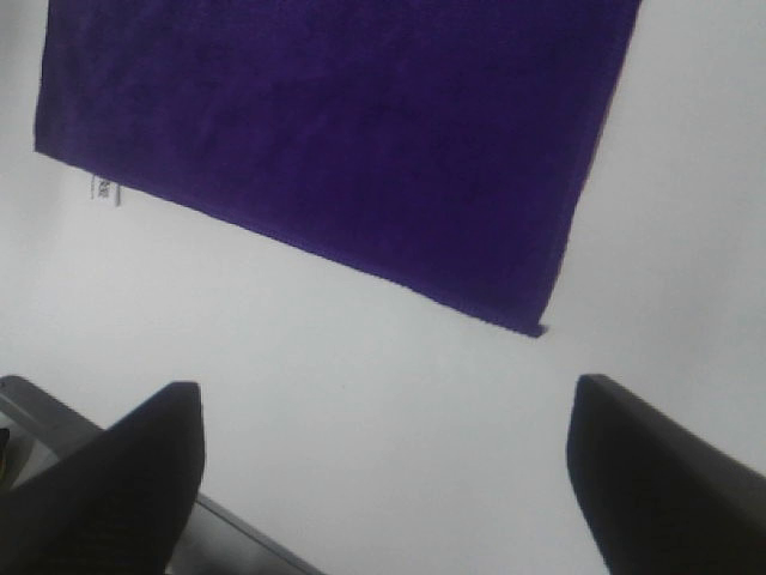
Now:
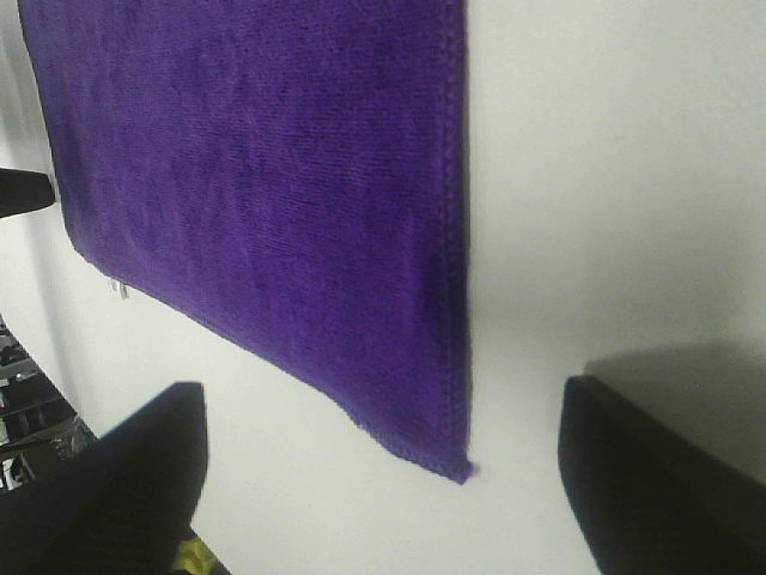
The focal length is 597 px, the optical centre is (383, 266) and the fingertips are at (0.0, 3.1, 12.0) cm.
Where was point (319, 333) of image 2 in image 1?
[418, 239]
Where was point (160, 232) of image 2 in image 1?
[224, 145]
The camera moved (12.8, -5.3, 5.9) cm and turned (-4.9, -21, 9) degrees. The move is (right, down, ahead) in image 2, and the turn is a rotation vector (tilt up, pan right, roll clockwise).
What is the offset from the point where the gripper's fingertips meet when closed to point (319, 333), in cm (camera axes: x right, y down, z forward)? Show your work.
In image 1: (418, 239)
Lens distortion: small
With the camera's turn undone = (418, 239) rotated by (4.9, 21, -9) degrees = (644, 158)
Shift in x = 644 - 319 = 325 px
Pixels from centre = 644 - 383 = 261 px
Depth = (focal length * move right - pixels from centre * move ahead) / shift = (597 * 12.8 - 261 * 5.9) / 325 = (7641.6 - 1539.9) / 325 = 6101.7 / 325 = 18.8 cm
Right of the camera = (x - centre x) * depth / focal length = (319 - 383) * 18.8 / 597 = -2.0 cm
Down from the camera = (y - centre y) * depth / focal length = (333 - 266) * 18.8 / 597 = 2.1 cm
Offset = (right, down, depth) - fingertips = (-2.0, 2.1, 18.8) - (0.0, 3.1, 12.0) = (-2.0, -1.0, 6.8) cm
Is that point where the fingertips would close? no
